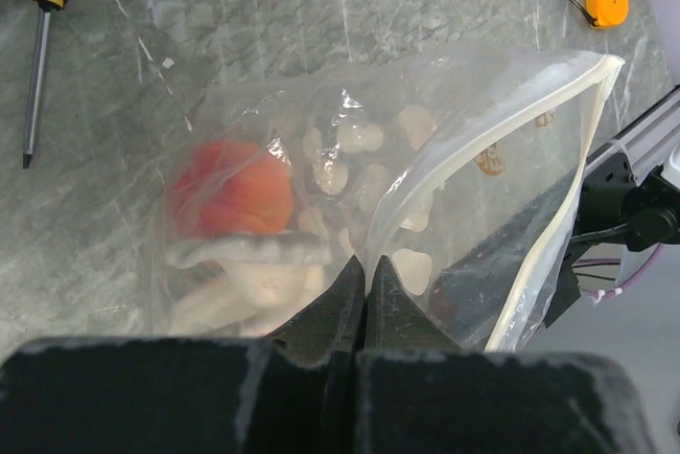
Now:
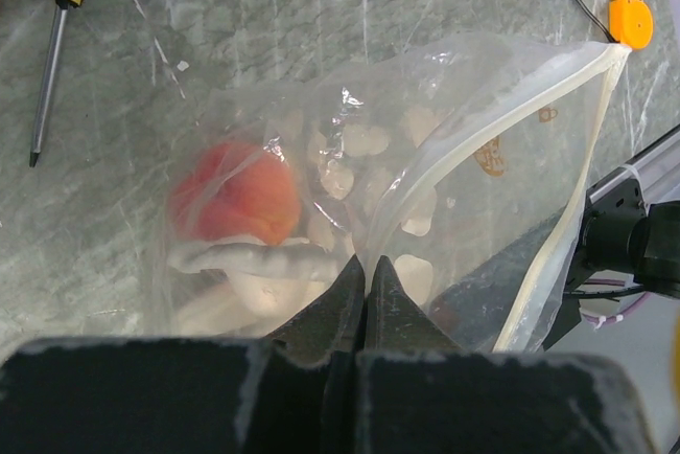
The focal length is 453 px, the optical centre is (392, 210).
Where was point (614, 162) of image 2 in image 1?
[602, 138]
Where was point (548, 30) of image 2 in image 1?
[526, 12]
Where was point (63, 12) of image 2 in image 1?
[46, 14]
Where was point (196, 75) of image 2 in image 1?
[182, 72]
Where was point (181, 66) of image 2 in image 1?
[166, 63]
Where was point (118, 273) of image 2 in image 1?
[117, 270]
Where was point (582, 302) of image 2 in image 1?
[580, 278]
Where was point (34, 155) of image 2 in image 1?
[27, 156]
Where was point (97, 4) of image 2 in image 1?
[80, 6]
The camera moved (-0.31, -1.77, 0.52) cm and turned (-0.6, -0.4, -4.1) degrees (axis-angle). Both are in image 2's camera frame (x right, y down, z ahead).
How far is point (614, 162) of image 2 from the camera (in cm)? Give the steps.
In image 1: (602, 138)
Lens distortion: small
With the camera's turn undone = (602, 138) rotated by (0.6, 0.4, 4.1) degrees = (611, 148)
Parallax in y = 148 - 162 = -14 px
Pixels from centre = 148 - 210 = -62 px
Depth = (focal length × move down - pixels from centre × move ahead) / parallax = (453 × (-1.77) - (-62) × 0.52) / (-14) = (-801.81 - (-32.24)) / (-14) = -769.57 / (-14) = 55.0 cm
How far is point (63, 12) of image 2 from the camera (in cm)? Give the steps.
In image 1: (46, 14)
Lens distortion: small
With the camera's turn undone = (46, 14) rotated by (0.6, 0.4, 4.1) degrees = (64, -15)
Parallax in y = -15 - 12 = -27 px
Pixels from centre = -15 - 210 = -225 px
Depth = (focal length × move down - pixels from centre × move ahead) / parallax = (453 × (-1.77) - (-225) × 0.52) / (-27) = (-801.81 - (-117)) / (-27) = -684.81 / (-27) = 25.4 cm
